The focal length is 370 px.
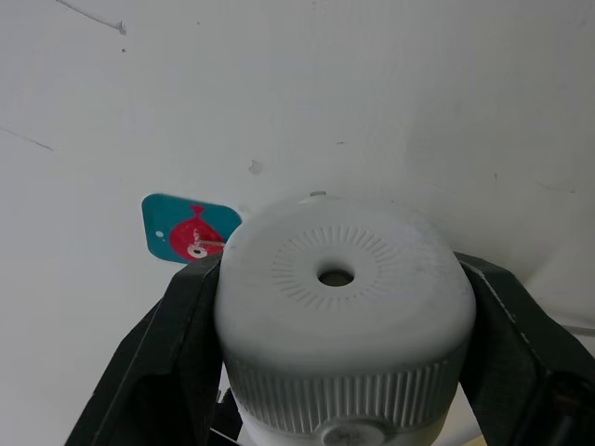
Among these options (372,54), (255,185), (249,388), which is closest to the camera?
(249,388)

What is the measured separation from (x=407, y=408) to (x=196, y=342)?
0.137 feet

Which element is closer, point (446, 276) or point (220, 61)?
point (446, 276)

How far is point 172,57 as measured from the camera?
225 mm

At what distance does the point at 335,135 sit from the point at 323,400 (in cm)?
20.5

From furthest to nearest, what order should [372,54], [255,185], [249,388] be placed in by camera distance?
[255,185] → [372,54] → [249,388]

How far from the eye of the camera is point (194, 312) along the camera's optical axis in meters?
0.067

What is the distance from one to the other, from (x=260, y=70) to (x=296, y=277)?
0.600 feet

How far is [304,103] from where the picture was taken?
23.6 centimetres

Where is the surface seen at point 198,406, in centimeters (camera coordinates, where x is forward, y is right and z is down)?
(6.6, -1.8, 3.4)

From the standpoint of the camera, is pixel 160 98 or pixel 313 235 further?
pixel 160 98

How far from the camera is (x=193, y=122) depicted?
253mm

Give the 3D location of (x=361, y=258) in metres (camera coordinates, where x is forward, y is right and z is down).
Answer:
(0.082, 0.014, 0.008)

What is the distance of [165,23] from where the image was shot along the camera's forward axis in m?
0.212

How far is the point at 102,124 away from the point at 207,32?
109 millimetres

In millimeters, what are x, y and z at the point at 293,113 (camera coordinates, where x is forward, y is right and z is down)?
(242, -2, -72)

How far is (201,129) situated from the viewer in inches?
10.11

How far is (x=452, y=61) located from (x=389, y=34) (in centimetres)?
4.1

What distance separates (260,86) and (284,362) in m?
0.202

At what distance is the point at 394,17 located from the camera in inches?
7.80

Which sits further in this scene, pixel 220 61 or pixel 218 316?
pixel 220 61

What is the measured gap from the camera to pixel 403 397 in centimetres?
6.8

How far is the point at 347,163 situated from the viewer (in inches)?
10.32
